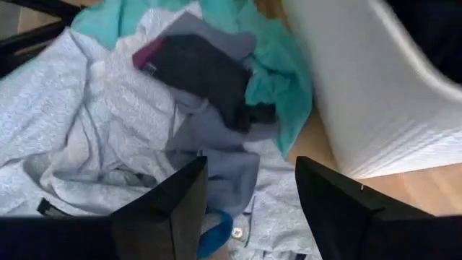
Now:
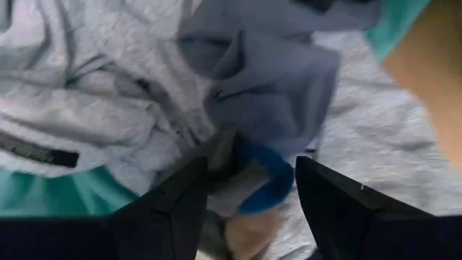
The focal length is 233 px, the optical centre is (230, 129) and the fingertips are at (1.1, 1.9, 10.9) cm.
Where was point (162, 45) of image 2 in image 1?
[156, 154]
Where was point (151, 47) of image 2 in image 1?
[149, 155]
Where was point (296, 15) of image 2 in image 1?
[232, 135]
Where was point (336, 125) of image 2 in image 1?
[262, 196]
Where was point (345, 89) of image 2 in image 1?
[264, 174]
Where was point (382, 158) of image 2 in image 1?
[290, 215]
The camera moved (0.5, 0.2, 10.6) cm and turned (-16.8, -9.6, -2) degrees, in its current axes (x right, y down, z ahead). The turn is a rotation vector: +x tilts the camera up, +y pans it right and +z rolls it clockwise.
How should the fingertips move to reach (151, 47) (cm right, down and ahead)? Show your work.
Match in image 1: (149, 155)
Lens distortion: small
Corrected for the turn = (149, 155) rotated by (16.8, 9.6, 2) degrees = (191, 84)
Shift in x = 191 − 151 = 40 px
Pixels from centre = 191 − 230 = -39 px
Depth = (focal length × move right − pixels from centre × move ahead) ÷ shift = (233 × 0.5 − (-39) × 10.6) ÷ 40 = (116.5 − (-413.4)) ÷ 40 = 529.9 ÷ 40 = 13.2 cm
Right of the camera = (x − centre x) × depth ÷ focal length = (151 − 230) × 13.2 ÷ 233 = -4.5 cm
Down from the camera = (y − centre y) × depth ÷ focal length = (47 − 129) × 13.2 ÷ 233 = -4.6 cm
From the fingertips = (right, down, depth) − fingertips = (-4.5, -4.6, 13.2) − (1.1, 1.9, 10.9) = (-5.6, -6.5, 2.3) cm
Between the fingers? no
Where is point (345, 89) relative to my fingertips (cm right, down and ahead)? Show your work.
Match in image 1: (264, 174)
Lens distortion: small
Corrected for the turn = (264, 174) rotated by (16.8, 9.6, 2) degrees = (304, 107)
Shift in x = 304 − 345 = -41 px
Pixels from centre = 304 − 230 = 74 px
Depth = (focal length × move right − pixels from centre × move ahead) ÷ shift = (233 × 0.5 − 74 × 10.6) ÷ (-41) = (116.5 − 784.4) ÷ (-41) = -667.9 ÷ (-41) = 16.3 cm
Right of the camera = (x − centre x) × depth ÷ focal length = (345 − 230) × 16.3 ÷ 233 = 8.0 cm
Down from the camera = (y − centre y) × depth ÷ focal length = (89 − 129) × 16.3 ÷ 233 = -2.8 cm
From the fingertips = (right, down, depth) − fingertips = (8.0, -2.8, 16.3) − (1.1, 1.9, 10.9) = (6.9, -4.7, 5.4) cm
Between the fingers? no
